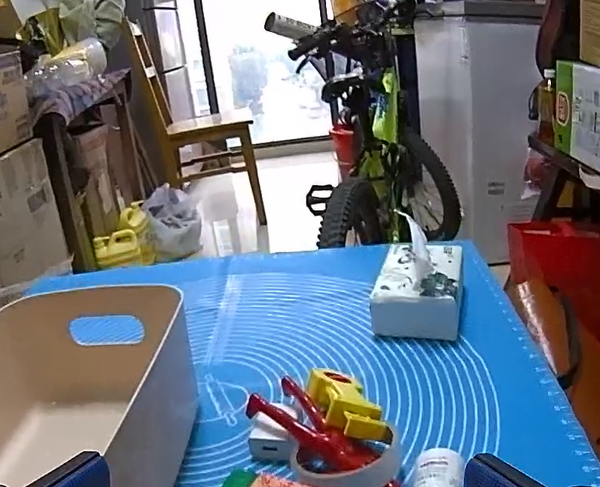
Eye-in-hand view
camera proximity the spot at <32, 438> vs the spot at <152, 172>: the spot at <32, 438>
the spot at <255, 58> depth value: 3.29 metres
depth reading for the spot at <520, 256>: 1.21 metres
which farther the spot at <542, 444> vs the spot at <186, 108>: the spot at <186, 108>
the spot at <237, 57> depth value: 3.27 metres
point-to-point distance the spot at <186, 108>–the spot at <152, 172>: 0.91 metres
